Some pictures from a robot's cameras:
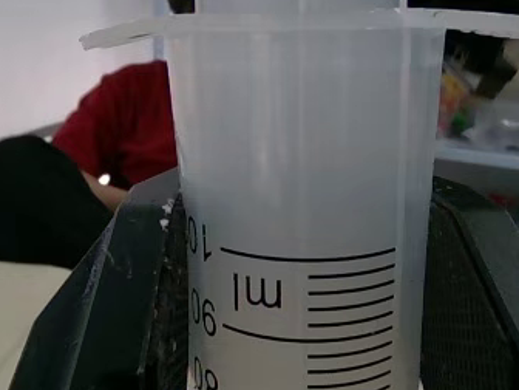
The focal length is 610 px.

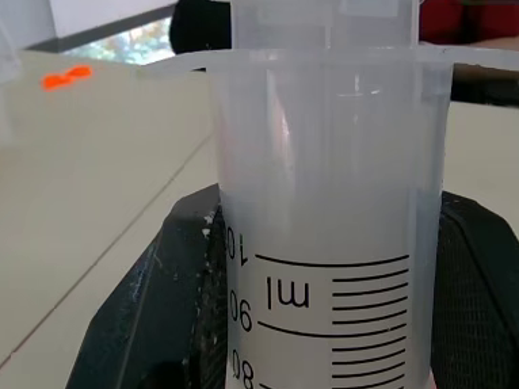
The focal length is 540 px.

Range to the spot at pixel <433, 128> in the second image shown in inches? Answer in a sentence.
It's 3.0 inches away.
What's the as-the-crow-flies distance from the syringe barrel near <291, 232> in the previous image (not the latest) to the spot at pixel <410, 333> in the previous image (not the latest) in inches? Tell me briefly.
Straight line: 0.9 inches.
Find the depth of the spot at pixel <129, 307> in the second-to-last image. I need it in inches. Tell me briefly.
Somewhere near 2.6 inches.
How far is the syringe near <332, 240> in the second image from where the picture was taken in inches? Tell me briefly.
3.0 inches or so.
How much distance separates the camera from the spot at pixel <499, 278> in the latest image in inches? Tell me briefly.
2.7 inches or so.
